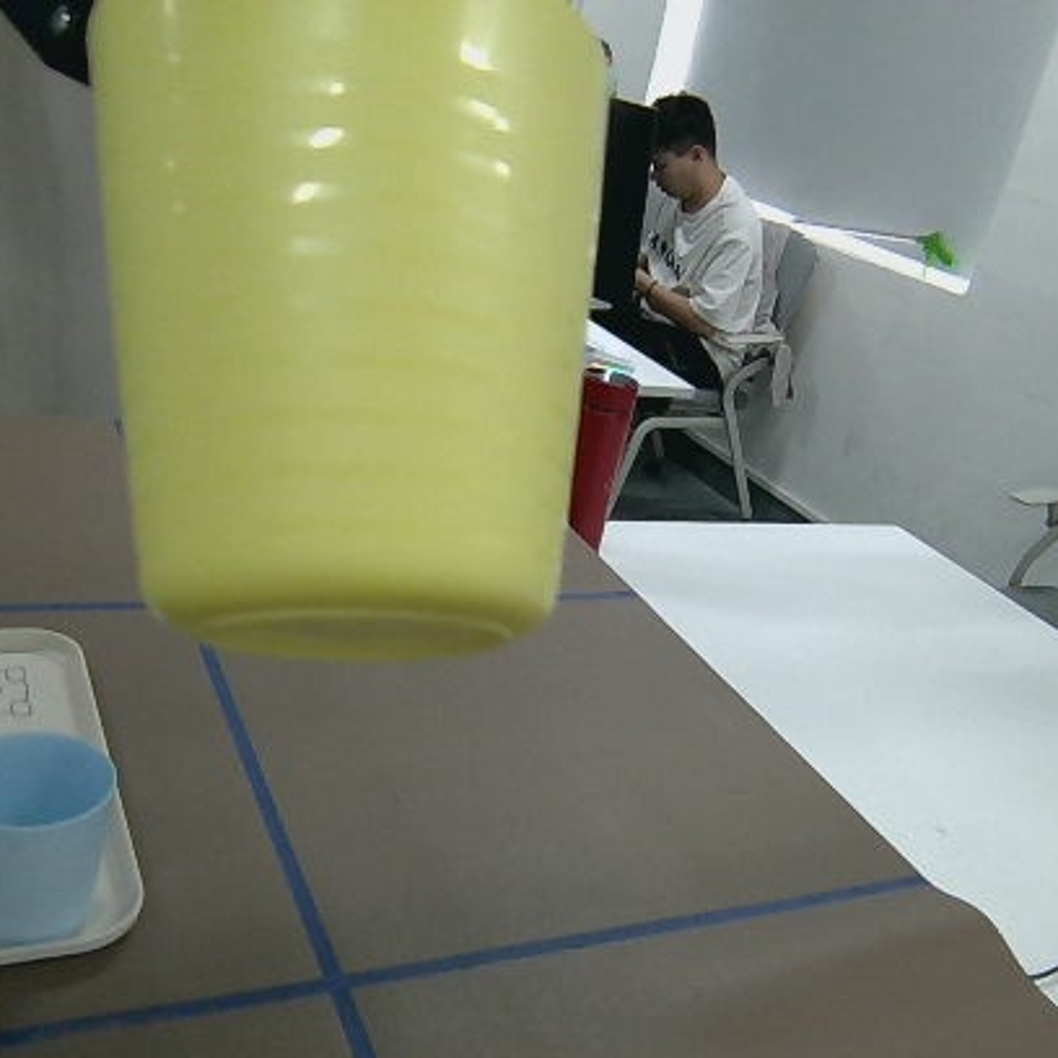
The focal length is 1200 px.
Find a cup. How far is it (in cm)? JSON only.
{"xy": [27, 797], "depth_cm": 59.1}
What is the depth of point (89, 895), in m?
0.589
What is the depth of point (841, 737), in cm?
114.5
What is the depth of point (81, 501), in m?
1.034
